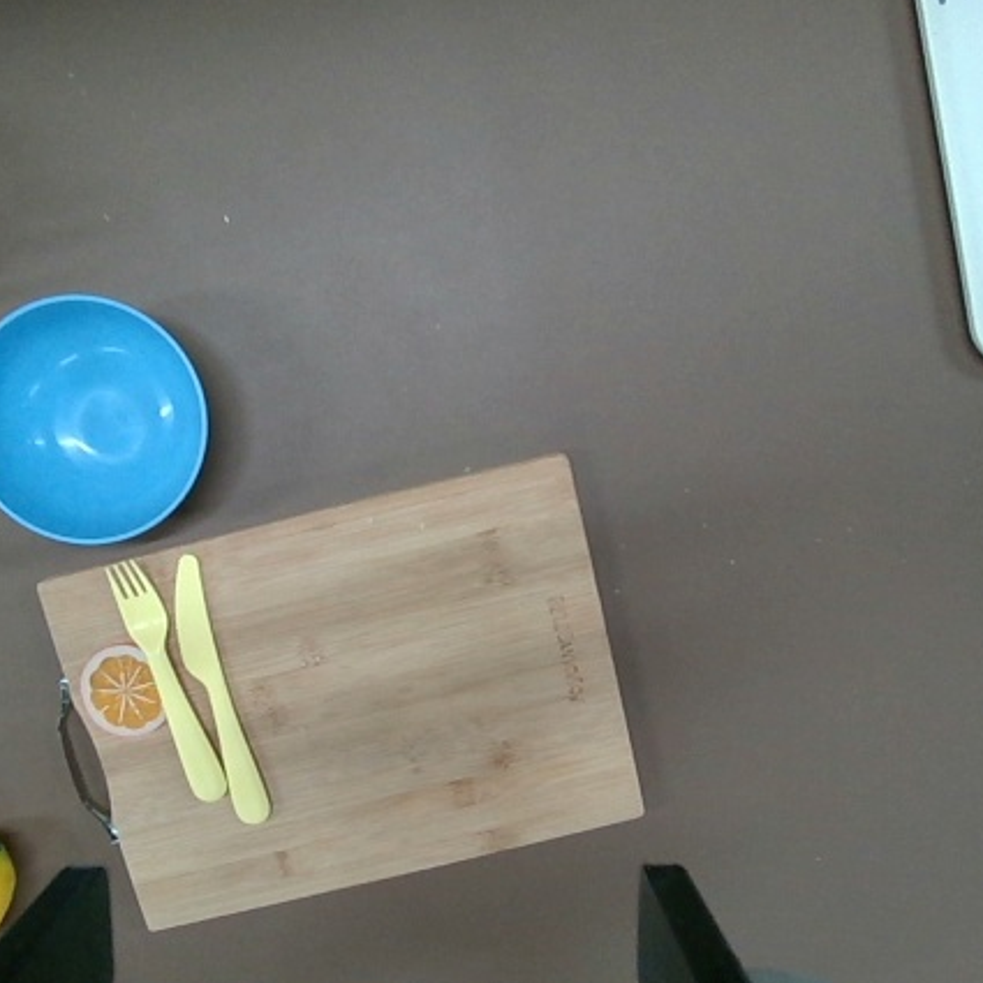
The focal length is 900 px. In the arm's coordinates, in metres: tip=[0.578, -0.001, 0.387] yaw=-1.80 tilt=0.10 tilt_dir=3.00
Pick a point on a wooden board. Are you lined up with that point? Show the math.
Wooden board: pixel (412, 639)
Where the gripper would land: (410, 535)
Gap right in the image ≈ 0.000 m
Gap up in the image ≈ -0.063 m
Image right, in the arm's axes = (cos(yaw), sin(yaw)) = (cos(-1.80), sin(-1.80)) = (-0.227, -0.974)
Image up, in the arm's axes = (-sin(yaw), cos(yaw)) = (0.974, -0.227)
Move = gap right × image right + gap up × image up = 0.000 × (-0.227, -0.974) + (-0.063) × (0.974, -0.227) = (-0.061, 0.014) m
Goal = tip + move = (0.578, -0.001) + (-0.061, 0.014) = (0.517, 0.013) m
Length of the move = √((-0.061)² + 0.014²) = 0.063 m
Lined up (within 0.02 m)? 0.063 ≥ 0.02, so no
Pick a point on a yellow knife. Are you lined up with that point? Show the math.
Yellow knife: pixel (190, 616)
Where the gripper would land: (410, 535)
Gap right in the image ≈ -0.132 m
Gap up in the image ≈ -0.045 m
Image right, in the arm's axes = (cos(yaw), sin(yaw)) = (cos(-1.80), sin(-1.80)) = (-0.227, -0.974)
Image up, in the arm's axes = (-sin(yaw), cos(yaw)) = (0.974, -0.227)
Move = gap right × image right + gap up × image up = -0.132 × (-0.227, -0.974) + (-0.045) × (0.974, -0.227) = (-0.014, 0.139) m
Goal = tip + move = (0.578, -0.001) + (-0.014, 0.139) = (0.564, 0.138) m
Length of the move = √((-0.014)² + 0.139²) = 0.140 m
Lined up (within 0.02 m)? 0.140 ≥ 0.02, so no
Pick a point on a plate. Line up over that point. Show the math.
Plate: pixel (84, 419)
Where the gripper would land: (410, 535)
Gap right in the image ≈ -0.188 m
Gap up in the image ≈ 0.072 m
Image right, in the arm's axes = (cos(yaw), sin(yaw)) = (cos(-1.80), sin(-1.80)) = (-0.227, -0.974)
Image up, in the arm's axes = (-sin(yaw), cos(yaw)) = (0.974, -0.227)
Move = gap right × image right + gap up × image up = -0.188 × (-0.227, -0.974) + 0.072 × (0.974, -0.227) = (0.113, 0.167) m
Goal = tip + move = (0.578, -0.001) + (0.113, 0.167) = (0.691, 0.166) m
Length of the move = √(0.113² + 0.167²) = 0.202 m
Lined up before moving (within 0.02 m)? 0.202 ≥ 0.02, so no
